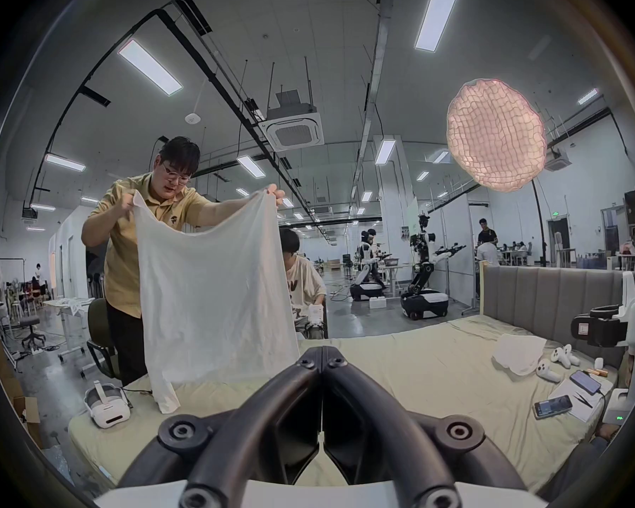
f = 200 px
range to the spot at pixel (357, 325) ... 2.8 m.
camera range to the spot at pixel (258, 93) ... 3.8 m.
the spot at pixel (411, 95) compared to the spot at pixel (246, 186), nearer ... The spot at pixel (411, 95).
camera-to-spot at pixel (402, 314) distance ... 2.9 m.
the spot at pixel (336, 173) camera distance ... 7.5 m.
